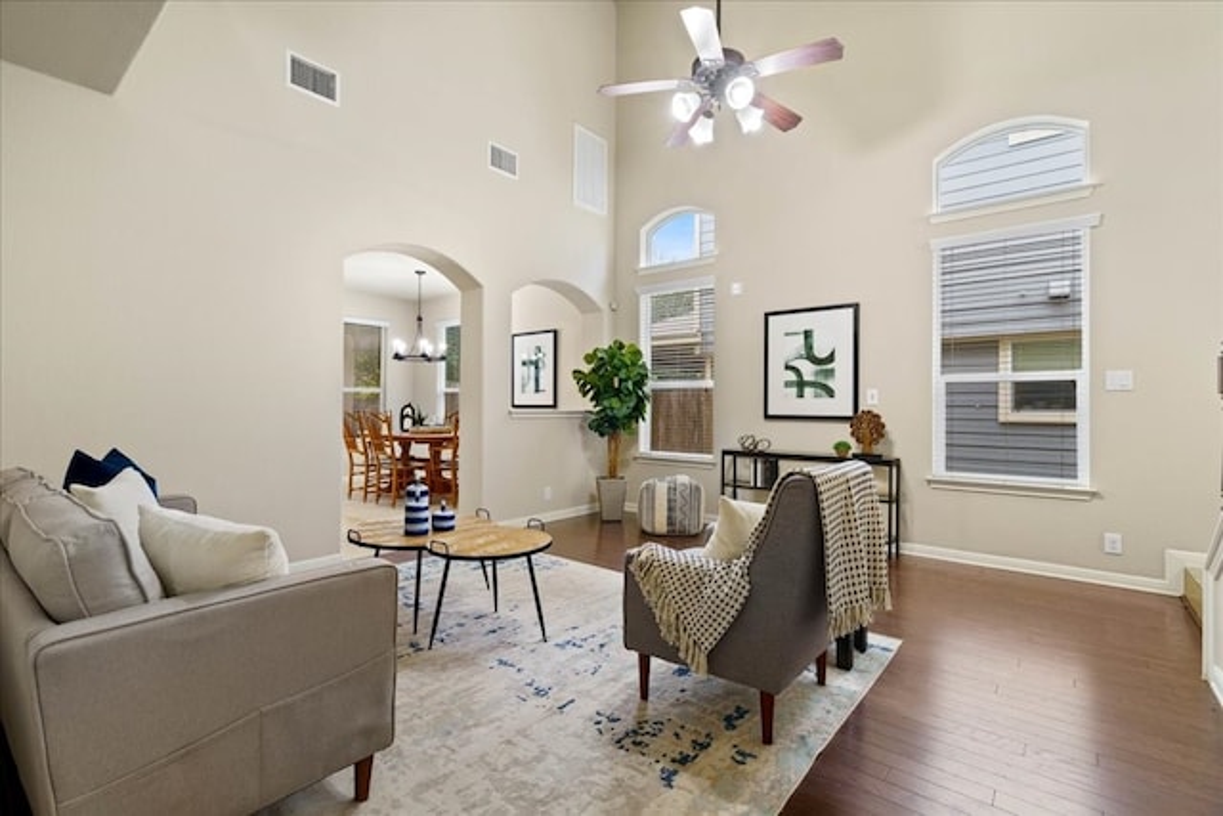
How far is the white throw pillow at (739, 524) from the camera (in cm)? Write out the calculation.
Endpoints: (744, 500), (725, 560)
Real span ≈ 23.7 cm
Apparent span = √((744 - 725)² + (560 - 500)²) = 63 px
Focal length ≈ 610 px
Depth = focal length · real span / apparent span = 610 · 23.7 / 63 = 229.5 cm
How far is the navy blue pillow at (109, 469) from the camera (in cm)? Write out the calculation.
Endpoints: (64, 475), (157, 482)
Real span ≈ 36.3 cm
Apparent span = √((157 - 64)² + (482 - 475)²) = 93 px
Depth = focal length · real span / apparent span = 610 · 36.3 / 93 = 238.1 cm
